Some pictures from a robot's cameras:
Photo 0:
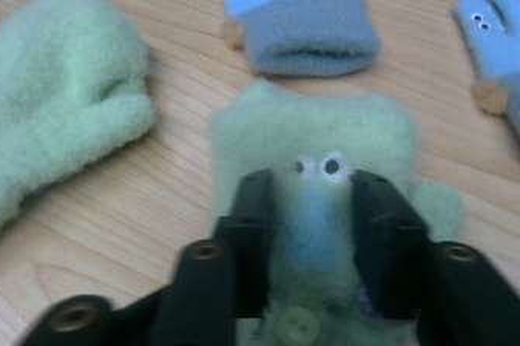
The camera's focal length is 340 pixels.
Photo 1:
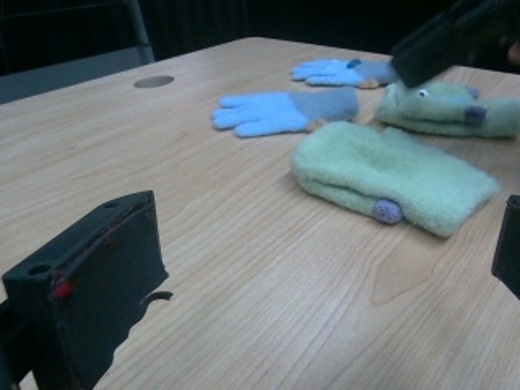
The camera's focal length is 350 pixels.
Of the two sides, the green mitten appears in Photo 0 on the left.
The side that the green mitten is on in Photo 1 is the right.
